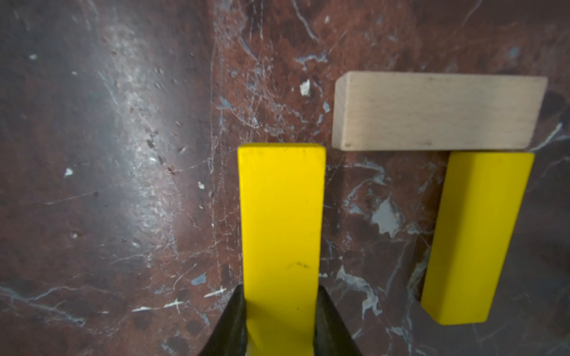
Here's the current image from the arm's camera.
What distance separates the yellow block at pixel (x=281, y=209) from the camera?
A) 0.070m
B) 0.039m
A

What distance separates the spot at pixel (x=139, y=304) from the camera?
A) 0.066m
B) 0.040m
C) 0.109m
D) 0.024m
C

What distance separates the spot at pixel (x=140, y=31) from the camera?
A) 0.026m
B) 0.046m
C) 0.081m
C

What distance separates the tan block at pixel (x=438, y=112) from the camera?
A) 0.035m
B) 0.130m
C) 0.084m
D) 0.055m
C

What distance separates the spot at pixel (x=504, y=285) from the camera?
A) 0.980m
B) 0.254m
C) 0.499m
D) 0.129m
D

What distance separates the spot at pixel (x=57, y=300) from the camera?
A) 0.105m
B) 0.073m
A

